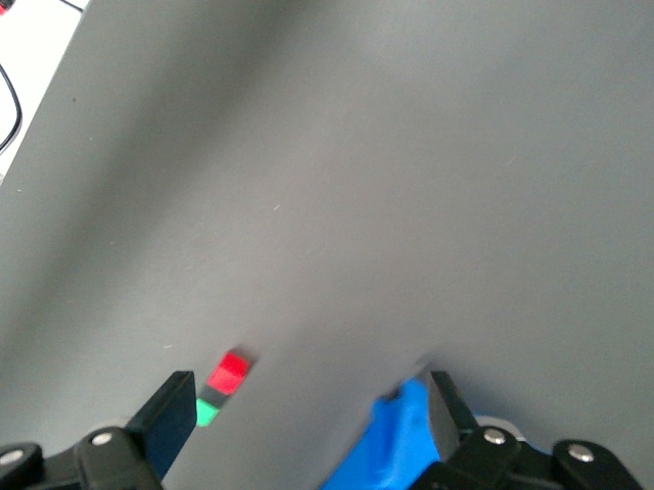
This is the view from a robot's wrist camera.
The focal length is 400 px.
distance the green cube at (207, 412) and the spot at pixel (167, 415)
No need to be exact. 51 cm
What's the spatial distance between the spot at pixel (200, 337) and the spot at pixel (262, 320)? No need to be exact. 9 cm
Camera-to-red cube at (232, 369) range? No need to be exact. 57 cm
Report the depth value at the spot at pixel (593, 57). No need to be exact. 45 cm
Measured from the camera, is the green cube at (207, 412) farther than the spot at pixel (281, 66)? Return a boolean. true
120 cm: is the spot at pixel (593, 344) farther than that from the camera? Return a boolean. false
Compare the spot at pixel (108, 307) with the spot at pixel (167, 415): which one is closer to the camera? the spot at pixel (167, 415)
Next, the distance between the spot at pixel (593, 57) and the red cube at (232, 369). No need to be exact. 60 cm
